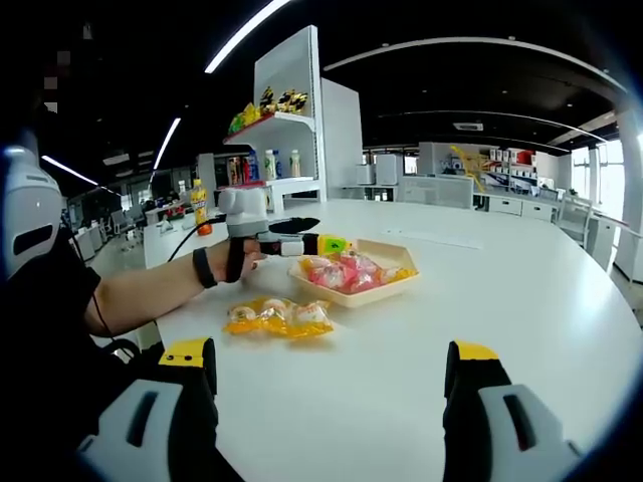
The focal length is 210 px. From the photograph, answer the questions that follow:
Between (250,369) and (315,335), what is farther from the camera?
(315,335)

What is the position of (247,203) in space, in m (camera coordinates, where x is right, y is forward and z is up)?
(-0.117, 0.280, 0.055)

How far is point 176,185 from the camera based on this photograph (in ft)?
16.96

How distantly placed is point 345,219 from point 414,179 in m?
0.61

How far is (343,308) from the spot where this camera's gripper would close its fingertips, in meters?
0.15

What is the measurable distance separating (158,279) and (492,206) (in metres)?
2.52

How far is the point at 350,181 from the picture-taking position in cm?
326.1

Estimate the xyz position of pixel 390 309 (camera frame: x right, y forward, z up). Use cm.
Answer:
(8.0, 26.5, -9.1)

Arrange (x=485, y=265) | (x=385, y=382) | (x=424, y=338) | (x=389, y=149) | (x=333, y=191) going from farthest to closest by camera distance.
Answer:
(x=389, y=149), (x=333, y=191), (x=485, y=265), (x=424, y=338), (x=385, y=382)

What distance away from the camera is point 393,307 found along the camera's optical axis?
0.878 ft

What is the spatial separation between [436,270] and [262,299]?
301 millimetres

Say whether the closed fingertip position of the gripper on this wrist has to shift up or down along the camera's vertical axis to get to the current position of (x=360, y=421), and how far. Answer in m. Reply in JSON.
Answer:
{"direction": "down", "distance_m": 0.086}

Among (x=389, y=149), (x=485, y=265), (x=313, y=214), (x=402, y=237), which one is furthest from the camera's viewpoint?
(x=389, y=149)

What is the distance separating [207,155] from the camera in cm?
552.9

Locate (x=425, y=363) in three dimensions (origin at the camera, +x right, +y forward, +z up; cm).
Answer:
(9.4, 17.0, -12.0)

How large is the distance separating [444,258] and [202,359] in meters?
0.45

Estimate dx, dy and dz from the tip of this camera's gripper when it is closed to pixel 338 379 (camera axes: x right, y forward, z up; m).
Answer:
(-0.004, 0.039, -0.072)

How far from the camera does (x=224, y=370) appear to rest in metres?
0.17

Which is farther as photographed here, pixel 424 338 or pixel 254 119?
pixel 254 119

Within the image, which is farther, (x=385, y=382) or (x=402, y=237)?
(x=402, y=237)

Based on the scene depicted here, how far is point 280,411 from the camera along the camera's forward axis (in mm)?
132

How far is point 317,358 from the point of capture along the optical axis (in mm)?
194

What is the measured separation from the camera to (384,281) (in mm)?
279

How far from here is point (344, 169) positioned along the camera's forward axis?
10.255 ft

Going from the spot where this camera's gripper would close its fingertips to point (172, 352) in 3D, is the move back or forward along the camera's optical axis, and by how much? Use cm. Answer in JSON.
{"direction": "back", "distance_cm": 5.8}

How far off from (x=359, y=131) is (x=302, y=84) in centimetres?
254.4

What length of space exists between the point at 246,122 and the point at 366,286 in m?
1.33
